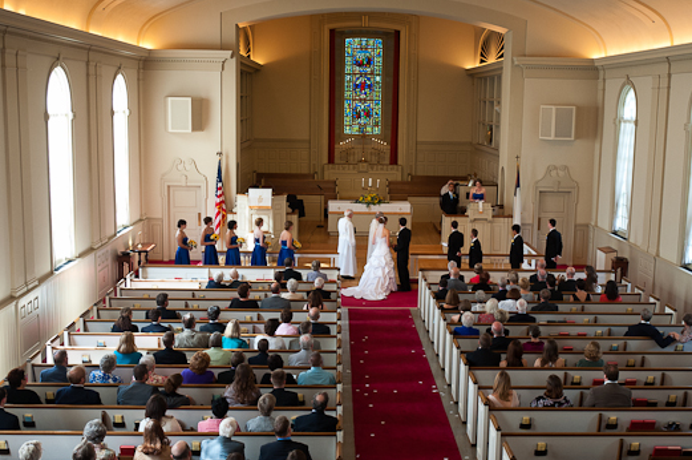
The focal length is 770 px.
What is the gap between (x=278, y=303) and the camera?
11341 mm

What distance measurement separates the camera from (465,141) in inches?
1063

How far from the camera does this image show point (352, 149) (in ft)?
88.4

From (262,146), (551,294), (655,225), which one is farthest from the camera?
(262,146)

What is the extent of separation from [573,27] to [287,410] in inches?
597

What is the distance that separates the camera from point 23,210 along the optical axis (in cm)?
1176

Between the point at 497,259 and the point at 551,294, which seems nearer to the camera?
the point at 551,294

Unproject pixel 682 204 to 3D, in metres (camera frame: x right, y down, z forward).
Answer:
(6.40, -0.49, 14.52)

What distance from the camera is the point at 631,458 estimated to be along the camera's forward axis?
7093mm

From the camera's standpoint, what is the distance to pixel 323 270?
1464cm

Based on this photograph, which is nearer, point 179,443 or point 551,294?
point 179,443

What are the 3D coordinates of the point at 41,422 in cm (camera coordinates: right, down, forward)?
(-296, 187, 763)

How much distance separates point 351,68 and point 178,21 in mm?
8604

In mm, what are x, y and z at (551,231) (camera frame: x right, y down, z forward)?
(4170, 40, 15522)

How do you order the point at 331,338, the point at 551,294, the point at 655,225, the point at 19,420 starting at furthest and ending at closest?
the point at 655,225 > the point at 551,294 > the point at 331,338 > the point at 19,420

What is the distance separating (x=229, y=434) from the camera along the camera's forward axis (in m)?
6.65

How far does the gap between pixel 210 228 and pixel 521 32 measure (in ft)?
32.0

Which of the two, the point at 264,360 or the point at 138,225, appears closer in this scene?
the point at 264,360

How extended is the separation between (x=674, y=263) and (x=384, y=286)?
18.6 feet

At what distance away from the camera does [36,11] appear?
1245 cm

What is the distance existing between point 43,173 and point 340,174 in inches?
585

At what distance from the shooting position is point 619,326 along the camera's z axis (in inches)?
425

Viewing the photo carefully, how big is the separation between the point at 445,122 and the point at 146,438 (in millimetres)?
21812
